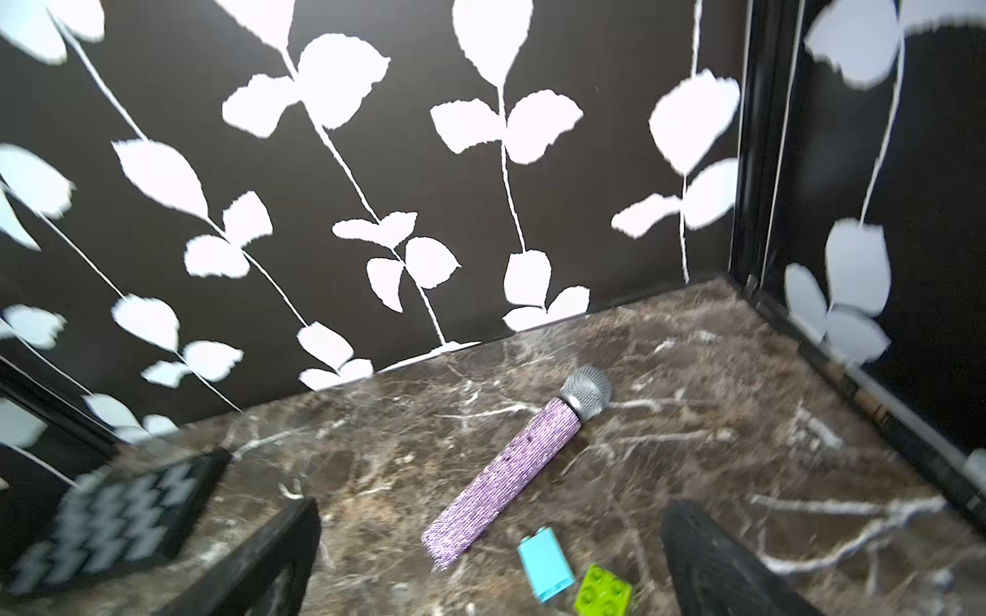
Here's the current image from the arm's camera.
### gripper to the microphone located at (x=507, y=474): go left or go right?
Right

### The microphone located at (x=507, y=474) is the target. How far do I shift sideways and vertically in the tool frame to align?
Right by 0.7 inches, down by 7.4 inches

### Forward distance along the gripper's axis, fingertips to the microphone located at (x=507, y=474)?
Around 6.8 inches

